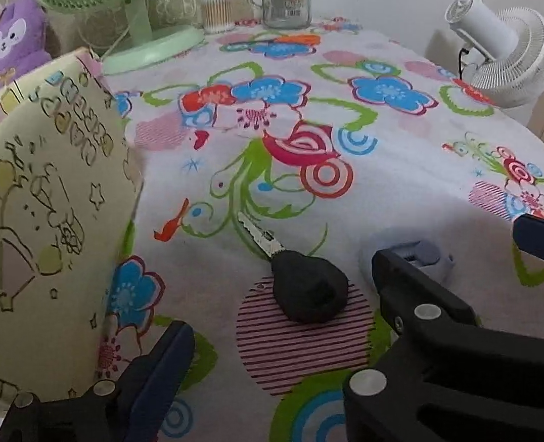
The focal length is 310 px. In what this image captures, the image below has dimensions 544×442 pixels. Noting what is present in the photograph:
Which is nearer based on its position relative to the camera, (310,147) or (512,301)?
(512,301)

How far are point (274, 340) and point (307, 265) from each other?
3.7cm

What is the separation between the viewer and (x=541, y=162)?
0.608 feet

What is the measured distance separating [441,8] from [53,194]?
857 mm

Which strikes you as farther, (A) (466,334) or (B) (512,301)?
(B) (512,301)

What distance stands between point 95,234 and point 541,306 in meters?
0.221

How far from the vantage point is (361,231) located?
0.151 m

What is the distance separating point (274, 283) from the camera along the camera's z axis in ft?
0.439

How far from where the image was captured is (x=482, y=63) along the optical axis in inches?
20.46

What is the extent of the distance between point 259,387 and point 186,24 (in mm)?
609

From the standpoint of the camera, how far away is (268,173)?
18.6 centimetres

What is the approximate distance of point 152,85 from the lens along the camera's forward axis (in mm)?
312

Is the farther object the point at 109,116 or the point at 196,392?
the point at 109,116

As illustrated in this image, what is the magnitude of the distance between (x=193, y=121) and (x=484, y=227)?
8.71 inches

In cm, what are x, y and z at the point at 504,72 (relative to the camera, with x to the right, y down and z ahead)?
(48.5, -33.4, 47.1)

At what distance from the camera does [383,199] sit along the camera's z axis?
16.5 centimetres

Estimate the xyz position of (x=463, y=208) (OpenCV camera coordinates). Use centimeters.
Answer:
(11.1, -0.9, 15.7)

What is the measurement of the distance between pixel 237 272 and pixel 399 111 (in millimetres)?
190

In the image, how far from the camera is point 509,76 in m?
0.458

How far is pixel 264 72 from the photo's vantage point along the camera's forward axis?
0.976 ft

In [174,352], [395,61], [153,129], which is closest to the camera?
[174,352]

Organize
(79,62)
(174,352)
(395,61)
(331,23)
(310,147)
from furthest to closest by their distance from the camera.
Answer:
(331,23) → (395,61) → (310,147) → (79,62) → (174,352)

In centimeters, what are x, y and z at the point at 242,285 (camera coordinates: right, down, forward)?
(-1.3, 2.9, 13.7)
